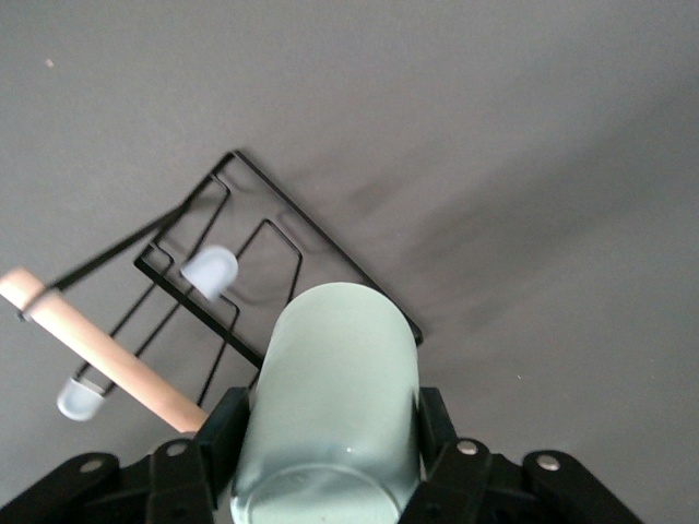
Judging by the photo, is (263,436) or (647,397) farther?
(647,397)

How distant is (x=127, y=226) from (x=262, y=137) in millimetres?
138

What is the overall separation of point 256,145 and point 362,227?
105 millimetres

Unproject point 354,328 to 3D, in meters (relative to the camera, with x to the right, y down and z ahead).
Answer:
(0.001, 0.024, 0.160)

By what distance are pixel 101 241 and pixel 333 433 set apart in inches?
12.63

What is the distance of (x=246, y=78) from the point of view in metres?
0.31

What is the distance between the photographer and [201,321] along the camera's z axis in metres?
0.38

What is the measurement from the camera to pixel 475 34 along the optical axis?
29.9 cm

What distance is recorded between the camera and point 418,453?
129 millimetres

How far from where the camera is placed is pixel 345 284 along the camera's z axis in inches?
7.40

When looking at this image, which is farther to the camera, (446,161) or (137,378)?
(446,161)

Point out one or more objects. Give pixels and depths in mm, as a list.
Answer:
- pale green cup [333, 393]: 129 mm

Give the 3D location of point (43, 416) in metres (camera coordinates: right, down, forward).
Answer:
(-0.309, 0.153, 0.418)

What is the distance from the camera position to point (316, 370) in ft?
0.45

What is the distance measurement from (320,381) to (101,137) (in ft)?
0.98

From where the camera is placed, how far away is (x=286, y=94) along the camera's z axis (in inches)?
12.34

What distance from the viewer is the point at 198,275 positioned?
19.9 cm
